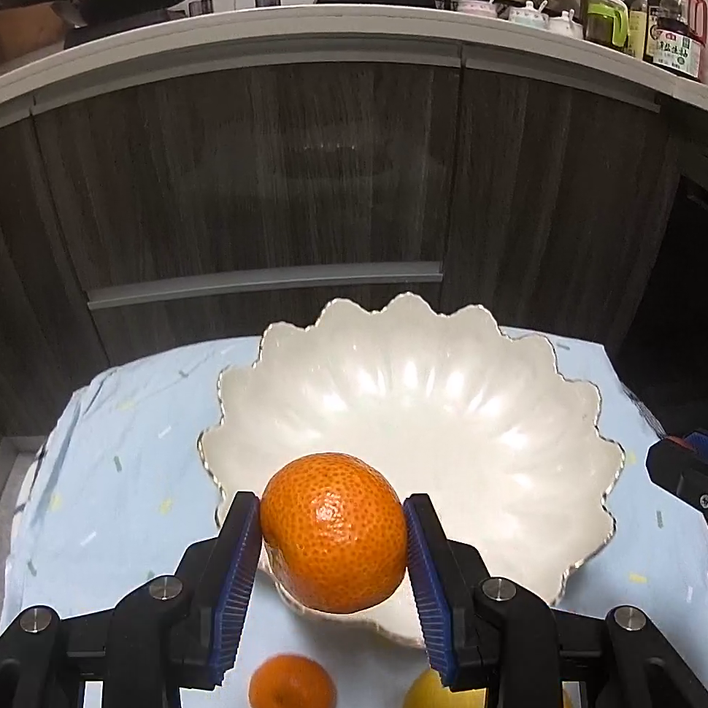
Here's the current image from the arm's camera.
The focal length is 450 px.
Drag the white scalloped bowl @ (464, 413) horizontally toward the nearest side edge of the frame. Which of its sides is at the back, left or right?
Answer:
Left
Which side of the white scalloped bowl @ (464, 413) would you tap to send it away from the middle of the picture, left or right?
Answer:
Left
